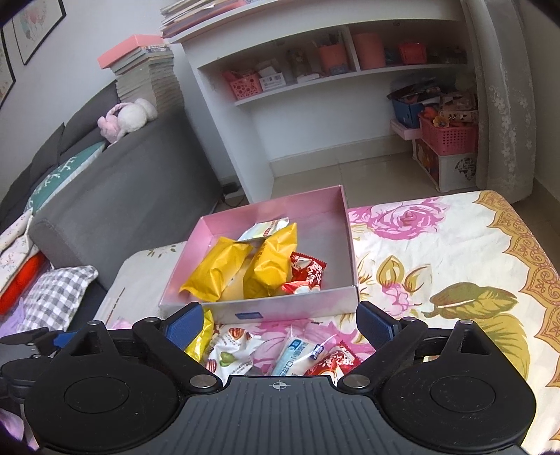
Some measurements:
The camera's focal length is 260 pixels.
the pale blue sachet located at column 292, row 354–the nut packet located at column 229, row 357 distance	0.059 m
camera-to-red candy located at column 333, row 361 distance	0.199 m
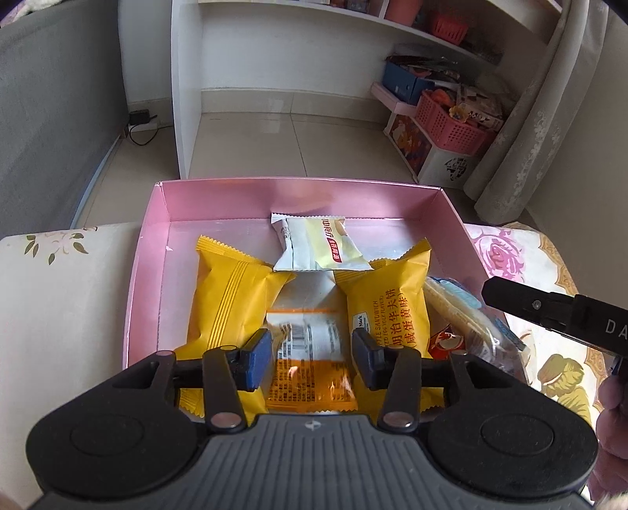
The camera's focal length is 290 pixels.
the white-and-yellow packet located at column 318, row 247–the shallow pink box located at column 298, row 196 distance	0.054 m
camera-to-surface at column 107, row 93 distance	0.535 m
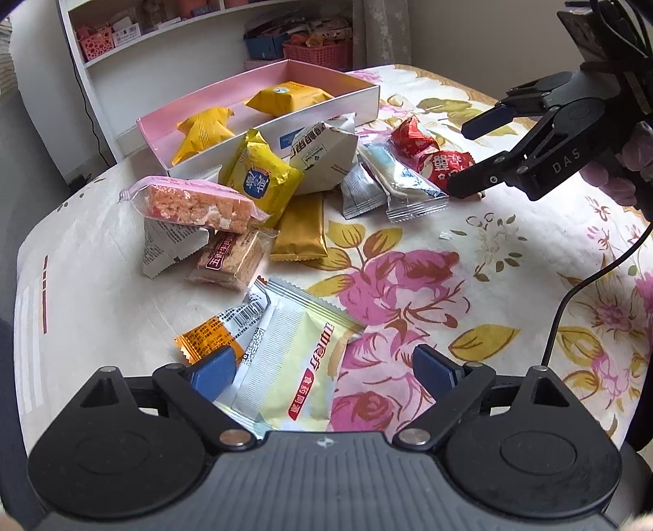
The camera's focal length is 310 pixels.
the table located at column 509, row 244–the pale yellow wafer packet located at column 294, row 367 distance	0.189 m
camera-to-table located at column 509, row 244 distance	0.210 m
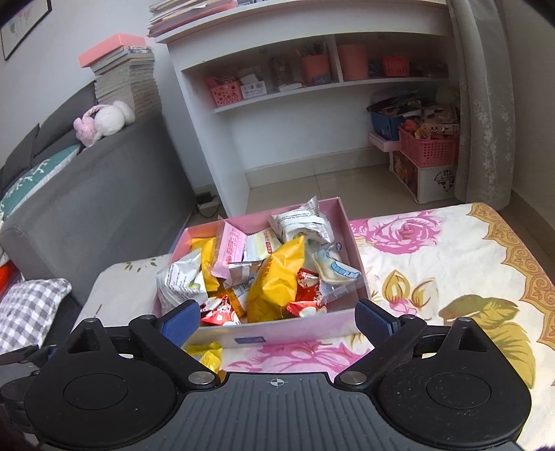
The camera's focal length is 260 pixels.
the surface at column 177, row 178–the grey sofa located at column 87, row 194 distance	0.519 m
camera-to-big yellow packet located at column 278, row 278 distance	0.267 m
